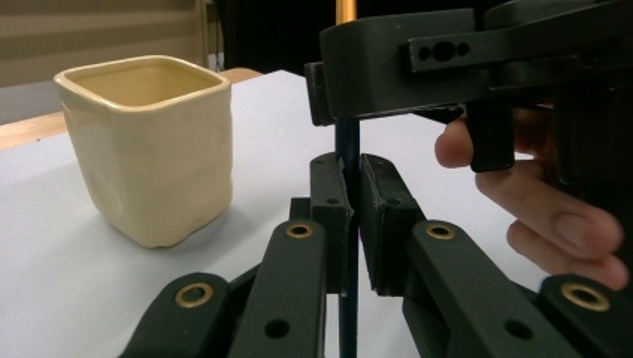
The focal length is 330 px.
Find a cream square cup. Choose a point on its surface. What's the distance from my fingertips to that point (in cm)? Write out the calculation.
Where the fingertips would meet: at (345, 184), depth ≈ 11.2 cm
Cream square cup: at (138, 132), depth ≈ 17.5 cm
Ahead = object depth − fingertip depth = 17.5 − 11.2 = 6.3 cm
Right of the fingertips ≈ -10.7 cm
Down from the fingertips ≈ -2.8 cm
Straight-line distance = √(ahead² + right² + down²) = √(6.3² + (-10.7)² + (-2.8)²) = 12.7 cm
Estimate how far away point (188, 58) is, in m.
1.783
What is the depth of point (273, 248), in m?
0.067
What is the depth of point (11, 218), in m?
0.242
